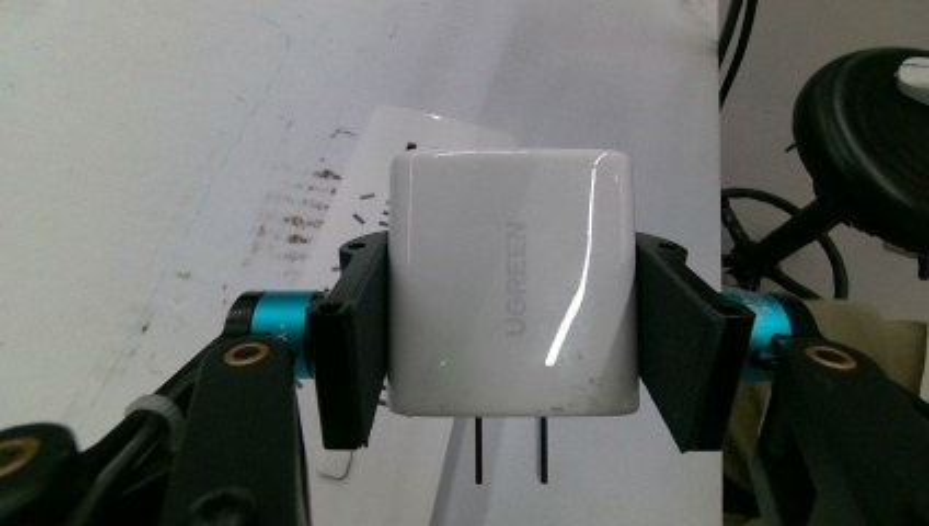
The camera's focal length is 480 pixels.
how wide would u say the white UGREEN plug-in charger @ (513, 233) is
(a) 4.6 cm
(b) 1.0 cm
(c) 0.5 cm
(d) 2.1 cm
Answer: (a)
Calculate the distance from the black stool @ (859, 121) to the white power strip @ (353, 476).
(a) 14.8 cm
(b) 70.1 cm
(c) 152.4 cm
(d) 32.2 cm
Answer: (b)
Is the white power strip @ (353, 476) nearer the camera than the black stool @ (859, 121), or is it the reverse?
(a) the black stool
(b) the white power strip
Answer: (b)
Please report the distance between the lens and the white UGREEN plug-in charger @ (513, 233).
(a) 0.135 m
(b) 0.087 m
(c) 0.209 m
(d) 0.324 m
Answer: (b)
